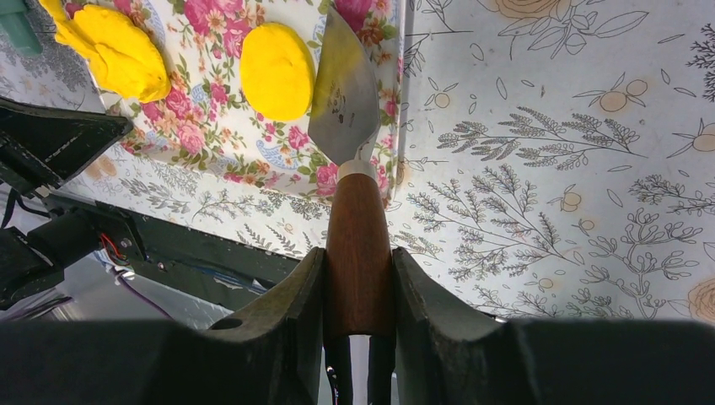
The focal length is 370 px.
Prompt: If a person carried the brown wooden handle to the round yellow dumpling wrapper, would they be moving it farther from the camera or closer to the camera?
Response: farther

Prompt: Is the brown wooden handle located up or down from the round yellow dumpling wrapper, as seen in the picture?
Response: down

Prompt: Is the 1.6 inches finger gap too small to fit the brown wooden handle?
Response: nope

